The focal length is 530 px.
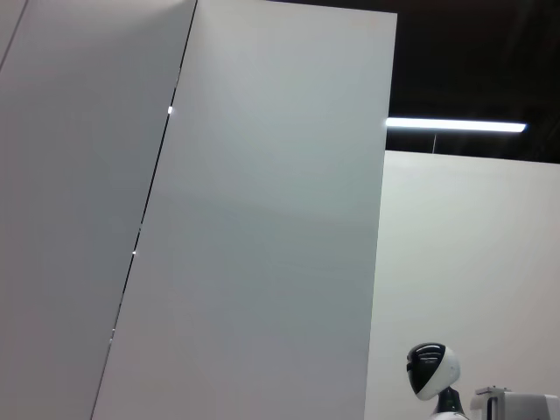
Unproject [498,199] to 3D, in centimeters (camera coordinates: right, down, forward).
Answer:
(126.6, -7.8, 304.0)

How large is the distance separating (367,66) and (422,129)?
3.229m

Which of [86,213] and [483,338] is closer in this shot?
[86,213]

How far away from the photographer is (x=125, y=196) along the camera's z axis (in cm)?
85.9

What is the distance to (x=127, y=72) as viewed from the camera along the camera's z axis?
2.722 ft

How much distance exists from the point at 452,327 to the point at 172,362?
87.50 inches

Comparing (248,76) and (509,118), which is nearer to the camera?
(248,76)

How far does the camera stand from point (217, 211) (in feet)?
3.034

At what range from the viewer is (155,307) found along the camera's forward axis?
0.866 m

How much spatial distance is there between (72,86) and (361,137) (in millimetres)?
500

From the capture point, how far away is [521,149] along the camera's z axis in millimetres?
4273

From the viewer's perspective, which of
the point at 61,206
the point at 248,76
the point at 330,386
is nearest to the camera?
the point at 61,206

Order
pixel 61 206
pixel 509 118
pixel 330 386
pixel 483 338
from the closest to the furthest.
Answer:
pixel 61 206
pixel 330 386
pixel 483 338
pixel 509 118

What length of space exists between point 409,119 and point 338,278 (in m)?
3.382

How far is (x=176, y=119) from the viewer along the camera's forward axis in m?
0.996

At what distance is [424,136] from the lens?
4.124 meters

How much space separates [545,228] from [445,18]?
135.7 cm

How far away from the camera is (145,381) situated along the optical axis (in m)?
0.825

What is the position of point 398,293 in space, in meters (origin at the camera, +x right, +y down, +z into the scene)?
(0.653, 0.425, 2.811)

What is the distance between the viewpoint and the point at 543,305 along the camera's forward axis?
2790 millimetres

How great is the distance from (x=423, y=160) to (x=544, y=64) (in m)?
1.097

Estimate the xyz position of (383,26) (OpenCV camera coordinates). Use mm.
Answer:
(213, -363, 1045)

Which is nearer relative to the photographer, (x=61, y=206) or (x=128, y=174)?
(x=61, y=206)
